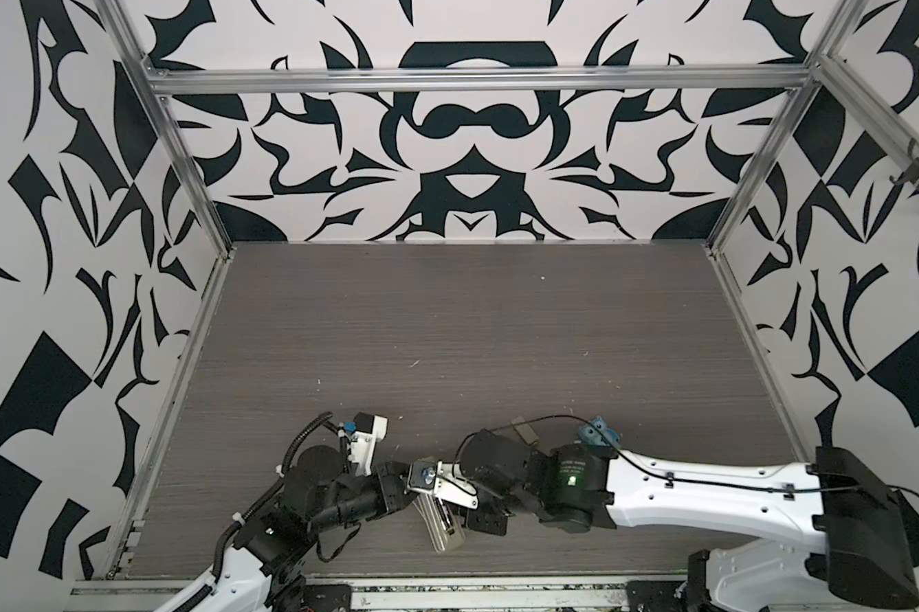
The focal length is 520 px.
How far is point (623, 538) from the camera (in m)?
0.829
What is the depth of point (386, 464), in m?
0.727
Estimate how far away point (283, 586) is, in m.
0.625
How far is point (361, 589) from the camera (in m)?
0.782
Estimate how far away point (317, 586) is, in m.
0.771
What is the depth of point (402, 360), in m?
1.029
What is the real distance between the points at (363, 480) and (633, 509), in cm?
36.9
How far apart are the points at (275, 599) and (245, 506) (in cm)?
11.5
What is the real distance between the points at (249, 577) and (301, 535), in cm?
8.7
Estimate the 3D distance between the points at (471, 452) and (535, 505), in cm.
8.6
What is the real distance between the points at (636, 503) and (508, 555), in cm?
37.4
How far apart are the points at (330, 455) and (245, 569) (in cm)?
15.2
